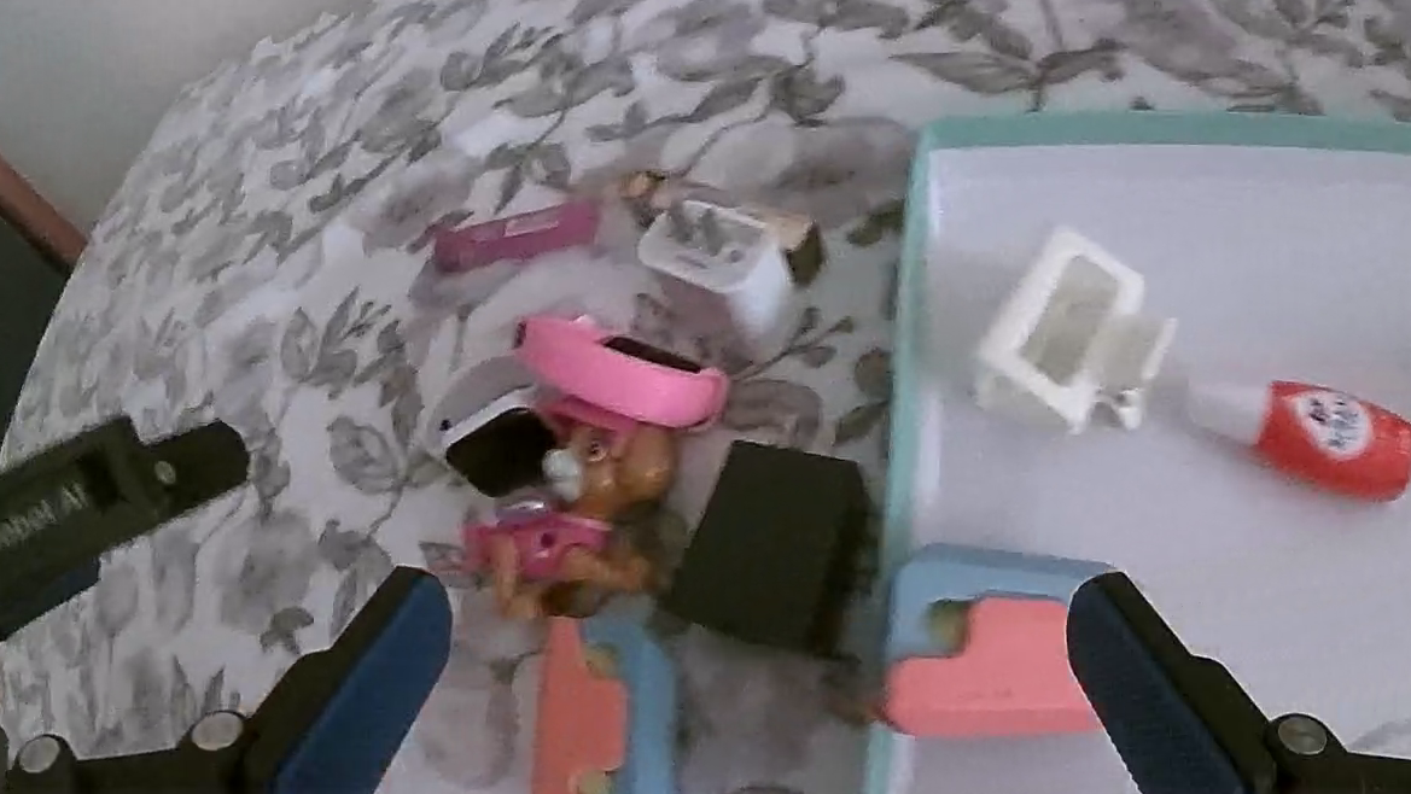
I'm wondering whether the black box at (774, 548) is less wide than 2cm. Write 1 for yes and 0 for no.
0

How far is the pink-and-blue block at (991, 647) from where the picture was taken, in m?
It's 0.146m away.

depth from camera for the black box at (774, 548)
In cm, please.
Roughly 18.6cm from the viewpoint.

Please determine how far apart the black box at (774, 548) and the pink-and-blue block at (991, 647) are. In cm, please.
Estimated: 6.3cm.

